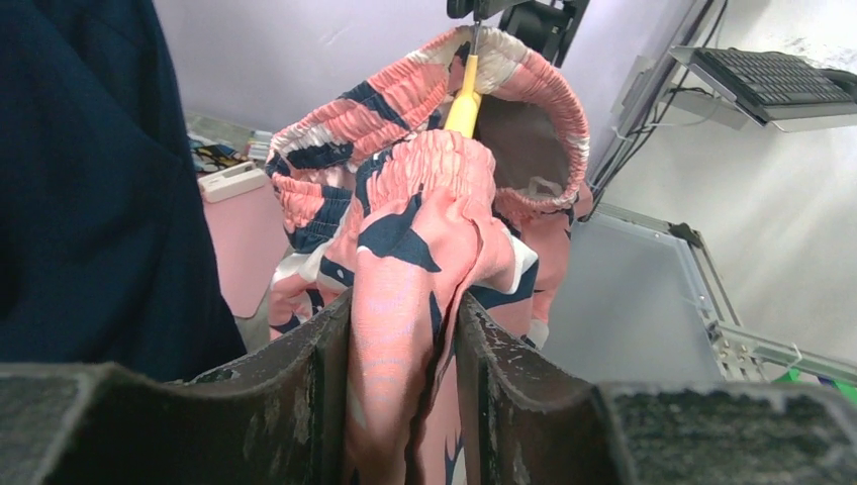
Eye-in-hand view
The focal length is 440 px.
* **fingertip plane to the plain navy garment at (111,297):** 8.2 cm.
* **sideways alignment to the plain navy garment at (111,297):** Left 21.9 cm.
